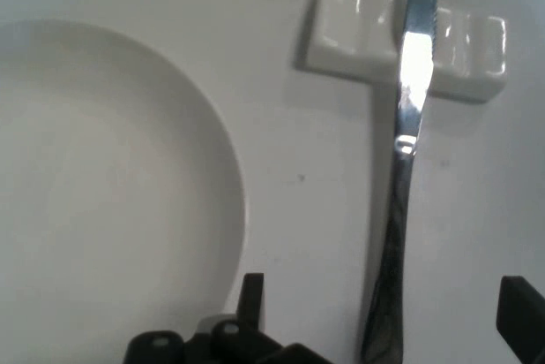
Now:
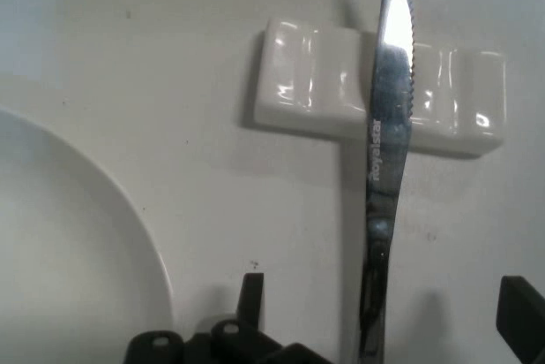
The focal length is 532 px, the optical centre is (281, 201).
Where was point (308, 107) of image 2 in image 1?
[352, 49]
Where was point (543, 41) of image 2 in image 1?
[539, 14]
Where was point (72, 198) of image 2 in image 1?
[166, 109]
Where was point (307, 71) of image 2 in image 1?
[351, 22]
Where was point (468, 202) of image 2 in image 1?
[477, 137]
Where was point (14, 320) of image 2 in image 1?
[115, 203]
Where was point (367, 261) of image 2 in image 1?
[394, 177]
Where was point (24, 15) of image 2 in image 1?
out of view
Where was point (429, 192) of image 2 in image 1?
[445, 127]
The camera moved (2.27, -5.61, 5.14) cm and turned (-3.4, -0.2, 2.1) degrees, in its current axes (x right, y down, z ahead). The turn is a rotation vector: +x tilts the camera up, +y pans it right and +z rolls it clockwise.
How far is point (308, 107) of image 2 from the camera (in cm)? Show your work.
Match in image 1: (352, 49)
Lens distortion: small
Without the rotation = (352, 49) rotated by (3.4, 0.2, -2.1) degrees = (349, 12)
Parallax in y = 12 - 107 = -95 px
Pixels from centre = 12 - 201 = -189 px
Depth = (focal length * move down - pixels from centre * move ahead) / parallax = (532 * (-5.61) - (-189) * 5.14) / (-95) = (-2984.52 - (-971.46)) / (-95) = -2013.06 / (-95) = 21.2 cm
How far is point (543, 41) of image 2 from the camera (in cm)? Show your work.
Match in image 1: (539, 14)
Lens distortion: small
Without the rotation = (539, 14) rotated by (3.4, 0.2, -2.1) degrees = (540, -32)
Parallax in y = -32 - 41 = -73 px
Pixels from centre = -32 - 201 = -233 px
Depth = (focal length * move down - pixels from centre * move ahead) / parallax = (532 * (-5.61) - (-233) * 5.14) / (-73) = (-2984.52 - (-1197.62)) / (-73) = -1786.9 / (-73) = 24.5 cm
